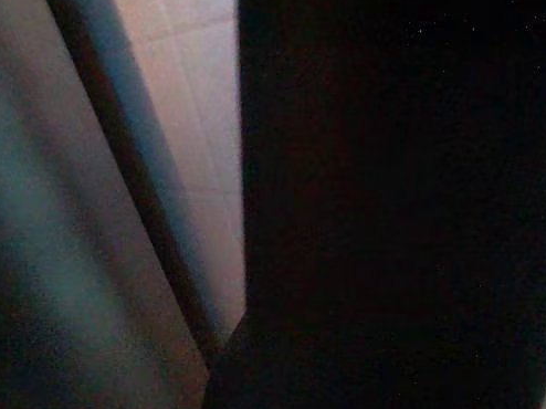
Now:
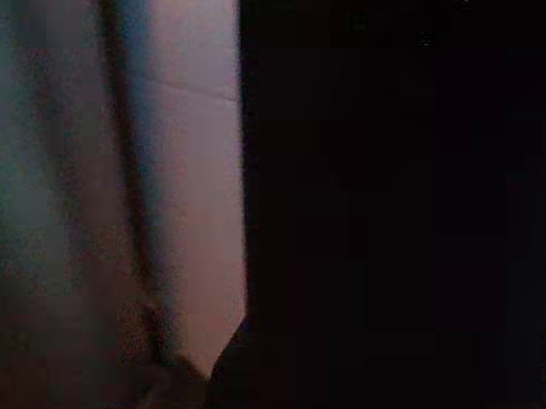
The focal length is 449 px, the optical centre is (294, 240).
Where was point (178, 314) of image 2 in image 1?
hidden
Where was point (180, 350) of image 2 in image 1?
out of view
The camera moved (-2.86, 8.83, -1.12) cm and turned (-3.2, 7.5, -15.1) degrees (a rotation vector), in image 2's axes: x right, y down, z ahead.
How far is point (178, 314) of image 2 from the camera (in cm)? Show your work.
Match in image 1: hidden, so can't triangulate
Depth ~ 94.3 cm
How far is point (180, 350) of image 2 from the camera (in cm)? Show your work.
Match in image 1: out of view, so can't triangulate
Depth ~ 99.6 cm
